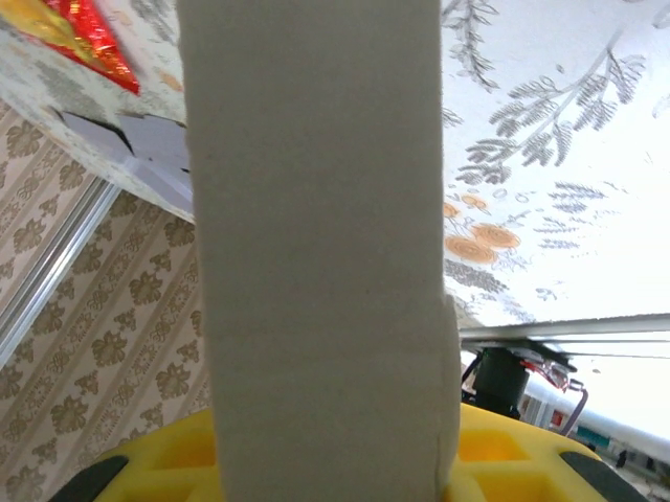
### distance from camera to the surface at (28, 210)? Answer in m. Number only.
0.710

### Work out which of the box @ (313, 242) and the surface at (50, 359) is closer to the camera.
box @ (313, 242)

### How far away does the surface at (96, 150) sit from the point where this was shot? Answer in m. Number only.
0.568

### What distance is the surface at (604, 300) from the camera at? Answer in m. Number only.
0.277

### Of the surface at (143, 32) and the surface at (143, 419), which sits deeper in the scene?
surface at (143, 419)

